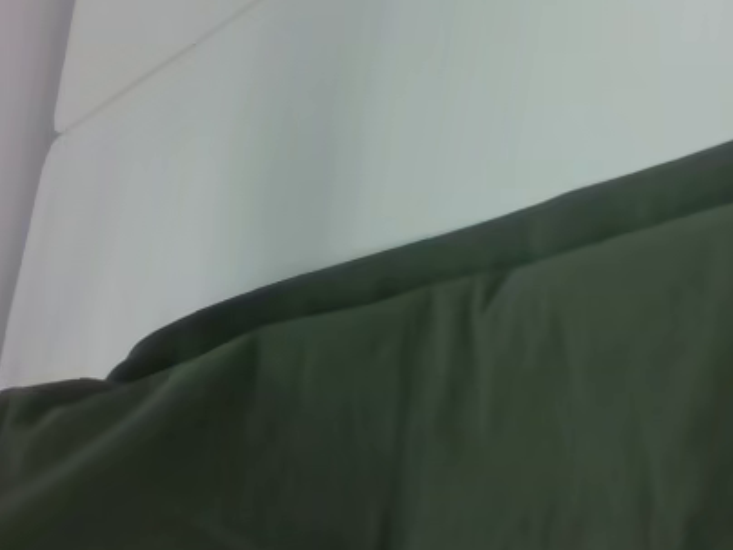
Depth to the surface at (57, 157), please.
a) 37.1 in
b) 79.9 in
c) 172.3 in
a

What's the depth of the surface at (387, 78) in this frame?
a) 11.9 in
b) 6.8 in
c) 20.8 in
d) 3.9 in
c

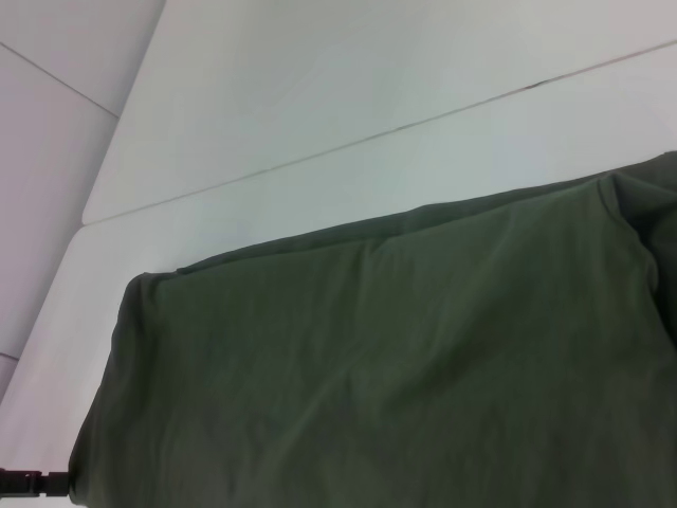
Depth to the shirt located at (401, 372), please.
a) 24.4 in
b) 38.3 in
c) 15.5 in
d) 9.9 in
c

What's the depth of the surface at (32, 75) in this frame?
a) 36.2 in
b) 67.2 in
a

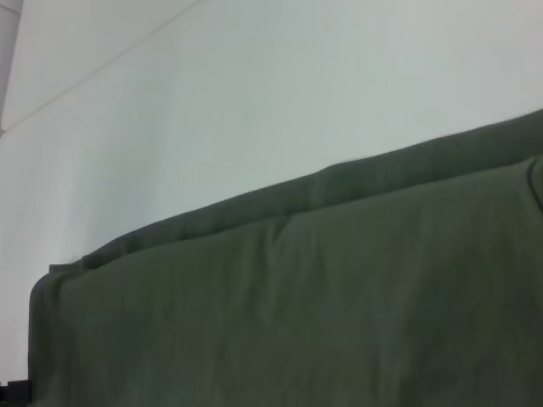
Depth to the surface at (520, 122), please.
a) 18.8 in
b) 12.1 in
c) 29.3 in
b

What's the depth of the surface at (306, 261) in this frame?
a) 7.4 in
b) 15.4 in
b

